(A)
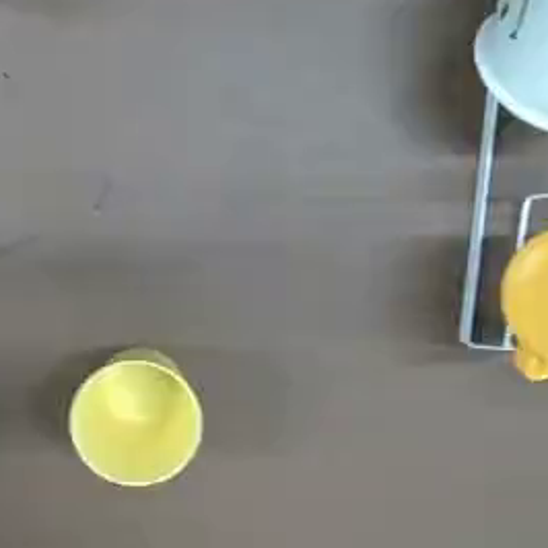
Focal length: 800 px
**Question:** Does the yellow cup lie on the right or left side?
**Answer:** Left.

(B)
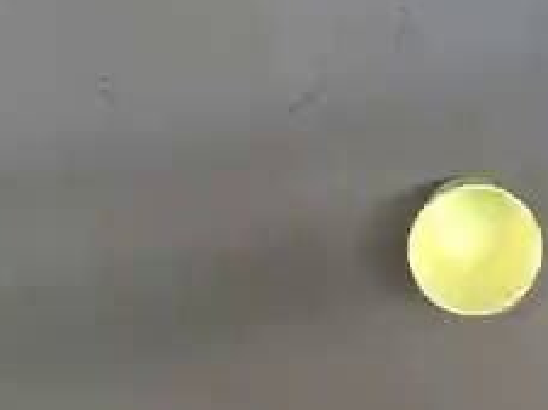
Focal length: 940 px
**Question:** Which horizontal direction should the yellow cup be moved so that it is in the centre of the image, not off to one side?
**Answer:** Left.

